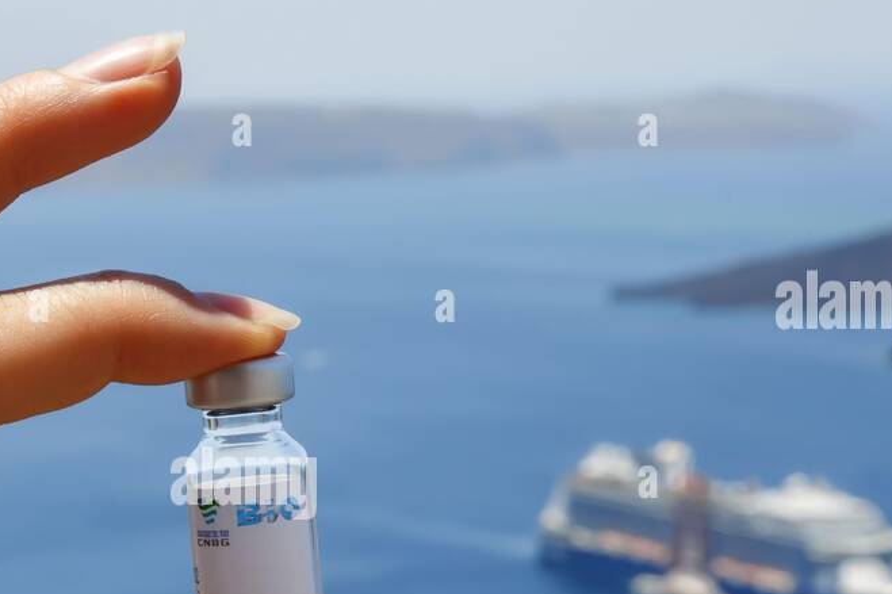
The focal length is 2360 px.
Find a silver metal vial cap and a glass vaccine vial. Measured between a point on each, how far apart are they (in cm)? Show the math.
Silver metal vial cap: pixel (242, 386), depth ≈ 28.4 cm
Glass vaccine vial: pixel (251, 513), depth ≈ 29.0 cm
Difference across the image ≈ 1.5 cm
Depth difference = 29.0 - 28.4 = 0.6 cm
Straight-line distance = √(difference across the image² + depth difference²) = √(1.5² + 0.6²) = 1.6 cm
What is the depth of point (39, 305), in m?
0.254
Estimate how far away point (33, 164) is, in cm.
26.0
